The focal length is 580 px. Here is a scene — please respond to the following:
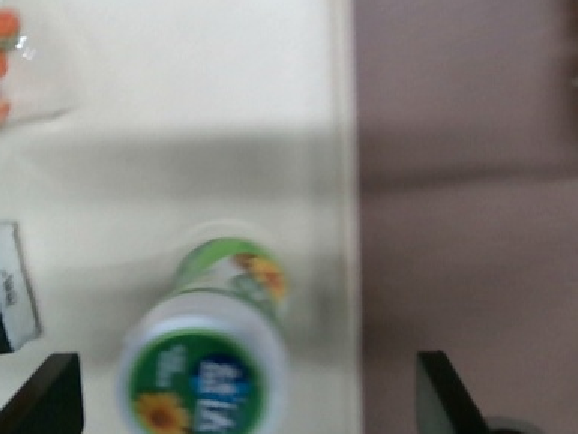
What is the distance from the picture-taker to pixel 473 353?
0.907 feet

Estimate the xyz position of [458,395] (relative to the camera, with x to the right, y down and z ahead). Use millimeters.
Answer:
(34, 36, 119)

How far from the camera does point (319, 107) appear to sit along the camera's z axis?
0.806 ft

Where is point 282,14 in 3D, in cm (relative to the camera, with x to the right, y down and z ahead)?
(-0.3, -8.5, 23.6)

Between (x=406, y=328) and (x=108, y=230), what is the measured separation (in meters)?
0.144

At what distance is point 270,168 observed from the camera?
254 mm

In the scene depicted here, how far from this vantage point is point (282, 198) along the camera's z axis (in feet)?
0.846

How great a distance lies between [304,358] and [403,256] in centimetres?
6.7

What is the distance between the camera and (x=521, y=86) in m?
0.241

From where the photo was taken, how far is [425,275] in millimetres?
267

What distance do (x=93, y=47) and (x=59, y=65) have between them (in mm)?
18

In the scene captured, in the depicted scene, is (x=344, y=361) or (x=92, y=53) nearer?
(x=92, y=53)

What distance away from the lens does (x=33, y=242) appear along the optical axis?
0.883 feet

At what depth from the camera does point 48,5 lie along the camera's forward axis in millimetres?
239

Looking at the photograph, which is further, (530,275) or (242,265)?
(530,275)

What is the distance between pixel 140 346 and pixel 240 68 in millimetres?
121

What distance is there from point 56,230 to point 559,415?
0.827ft

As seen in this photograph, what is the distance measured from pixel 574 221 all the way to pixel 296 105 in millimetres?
133

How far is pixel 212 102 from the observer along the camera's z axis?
247 millimetres

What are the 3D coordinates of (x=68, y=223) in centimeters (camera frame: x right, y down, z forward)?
(-10.1, 0.2, 26.6)

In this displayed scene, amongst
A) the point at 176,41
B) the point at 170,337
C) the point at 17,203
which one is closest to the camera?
the point at 170,337

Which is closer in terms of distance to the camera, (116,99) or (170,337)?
(170,337)

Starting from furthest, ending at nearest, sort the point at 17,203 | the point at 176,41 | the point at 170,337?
the point at 17,203
the point at 176,41
the point at 170,337
